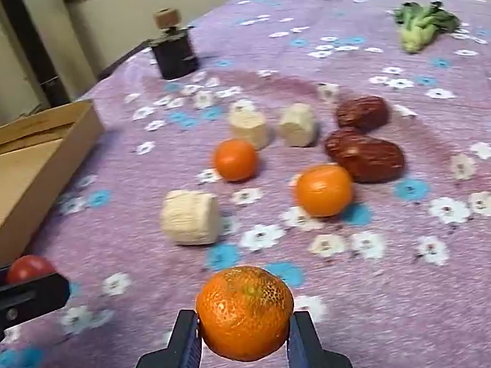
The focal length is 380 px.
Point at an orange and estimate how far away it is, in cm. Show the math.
Pixel: (243, 306)
Edges: (195, 303), (288, 322)
Size in pixels = √((288 - 195)² + (322 - 303)²) = 95 px
Real size ≈ 3.0 cm
Depth = focal length × real size / size in pixels = 380 × 3.0 / 95 = 12.0 cm
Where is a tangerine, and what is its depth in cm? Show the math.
Pixel: (236, 159)
Edges: (212, 160), (258, 160)
Size in pixels = 258 - 212 = 46 px
Real size ≈ 3.3 cm
Depth = focal length × real size / size in pixels = 380 × 3.3 / 46 = 27.3 cm
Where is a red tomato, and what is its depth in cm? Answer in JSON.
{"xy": [27, 268], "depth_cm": 17.1}
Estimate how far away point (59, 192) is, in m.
0.32
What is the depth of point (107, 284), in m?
0.24
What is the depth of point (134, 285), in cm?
23.3
